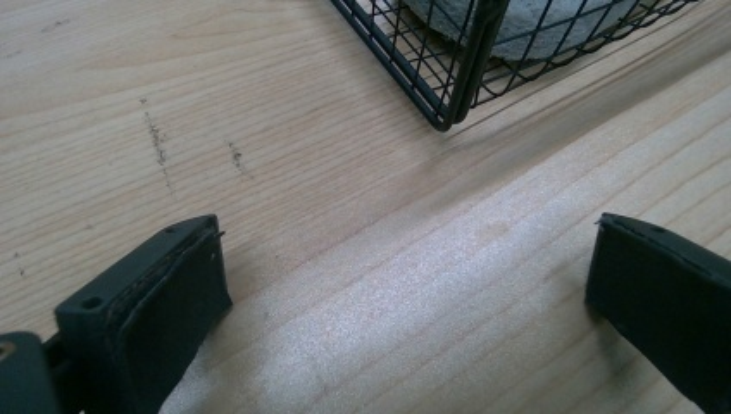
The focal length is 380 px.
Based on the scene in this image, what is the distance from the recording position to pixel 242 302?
0.322 ft

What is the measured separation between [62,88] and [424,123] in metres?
0.128

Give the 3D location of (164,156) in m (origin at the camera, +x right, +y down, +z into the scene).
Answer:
(-0.064, -0.016, 0.119)

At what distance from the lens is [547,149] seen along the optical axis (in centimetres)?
11.8

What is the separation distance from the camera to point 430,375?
90mm

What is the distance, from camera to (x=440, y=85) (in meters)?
0.131

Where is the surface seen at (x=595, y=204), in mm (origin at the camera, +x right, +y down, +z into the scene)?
(68, -1, 109)

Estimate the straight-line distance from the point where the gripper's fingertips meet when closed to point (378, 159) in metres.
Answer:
0.023

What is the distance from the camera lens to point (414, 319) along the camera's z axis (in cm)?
9.6

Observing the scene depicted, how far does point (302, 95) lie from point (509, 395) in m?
0.109

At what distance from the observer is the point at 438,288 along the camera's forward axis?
99mm

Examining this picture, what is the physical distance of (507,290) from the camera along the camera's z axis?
0.098 meters

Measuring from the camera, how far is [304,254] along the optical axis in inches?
4.09

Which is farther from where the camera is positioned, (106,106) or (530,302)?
(106,106)

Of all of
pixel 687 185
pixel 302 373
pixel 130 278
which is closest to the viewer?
pixel 130 278

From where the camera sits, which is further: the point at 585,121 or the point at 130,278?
the point at 585,121

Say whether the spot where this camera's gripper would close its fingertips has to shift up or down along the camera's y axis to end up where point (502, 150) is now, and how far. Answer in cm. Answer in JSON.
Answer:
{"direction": "up", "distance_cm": 2.5}

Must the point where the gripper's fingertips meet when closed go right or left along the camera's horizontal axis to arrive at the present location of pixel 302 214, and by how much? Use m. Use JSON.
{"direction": "left", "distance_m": 0.028}

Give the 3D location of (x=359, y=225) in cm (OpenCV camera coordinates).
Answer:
(-0.2, 0.5, 10.8)

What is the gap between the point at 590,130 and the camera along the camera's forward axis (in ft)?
0.399

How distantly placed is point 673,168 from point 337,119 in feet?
0.349

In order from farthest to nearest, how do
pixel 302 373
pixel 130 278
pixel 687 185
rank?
pixel 687 185, pixel 302 373, pixel 130 278

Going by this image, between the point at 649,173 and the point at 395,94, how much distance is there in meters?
0.083

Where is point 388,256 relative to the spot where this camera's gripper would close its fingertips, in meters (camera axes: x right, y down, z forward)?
(-0.003, 0.006, -0.010)

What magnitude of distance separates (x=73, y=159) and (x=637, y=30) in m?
0.205

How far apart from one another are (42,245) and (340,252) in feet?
0.280
